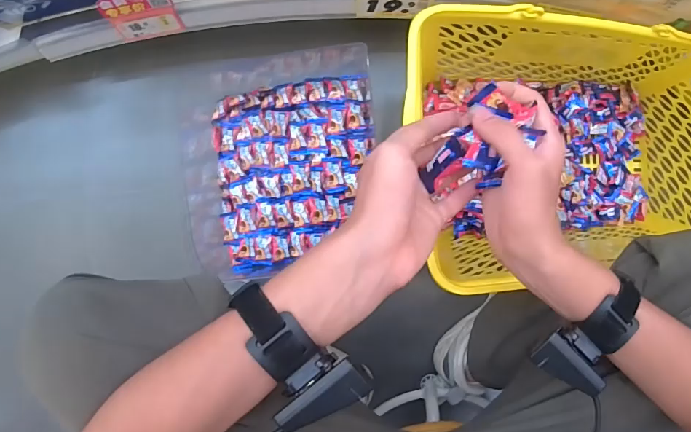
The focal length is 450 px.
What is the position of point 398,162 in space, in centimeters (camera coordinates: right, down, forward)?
(3.5, -3.6, 29.6)

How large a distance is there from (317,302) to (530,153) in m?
0.173

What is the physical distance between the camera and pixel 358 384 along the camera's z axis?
287 mm

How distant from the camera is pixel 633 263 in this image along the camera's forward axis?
37.5 centimetres

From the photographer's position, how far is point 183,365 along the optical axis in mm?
250

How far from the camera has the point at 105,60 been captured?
26.78 inches

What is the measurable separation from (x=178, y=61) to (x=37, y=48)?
248mm

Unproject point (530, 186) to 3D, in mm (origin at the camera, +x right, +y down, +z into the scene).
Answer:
(122, -22, 281)

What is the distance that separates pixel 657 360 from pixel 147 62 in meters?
0.782

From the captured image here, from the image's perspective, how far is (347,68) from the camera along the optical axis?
629 millimetres

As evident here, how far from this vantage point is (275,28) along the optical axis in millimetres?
609

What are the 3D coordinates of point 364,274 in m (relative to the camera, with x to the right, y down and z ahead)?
(0.012, 0.037, 0.282)

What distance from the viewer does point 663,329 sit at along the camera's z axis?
0.257 meters

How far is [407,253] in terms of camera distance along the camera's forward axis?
0.302 m

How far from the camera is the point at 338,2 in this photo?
1.783 ft

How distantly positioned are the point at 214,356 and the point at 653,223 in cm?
68.1

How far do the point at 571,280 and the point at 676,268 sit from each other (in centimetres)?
14.9

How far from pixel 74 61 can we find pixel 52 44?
0.131m
